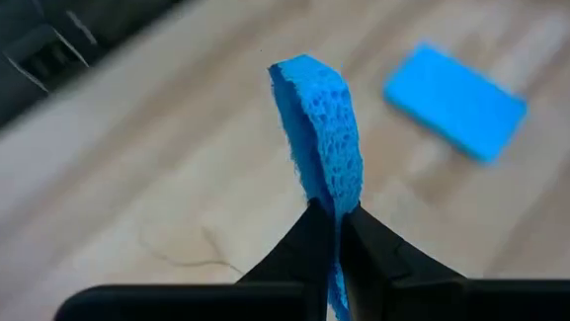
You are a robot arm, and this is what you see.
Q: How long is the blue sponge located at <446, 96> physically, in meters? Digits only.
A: 0.106
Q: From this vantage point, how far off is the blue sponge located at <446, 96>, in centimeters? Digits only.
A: 26.7
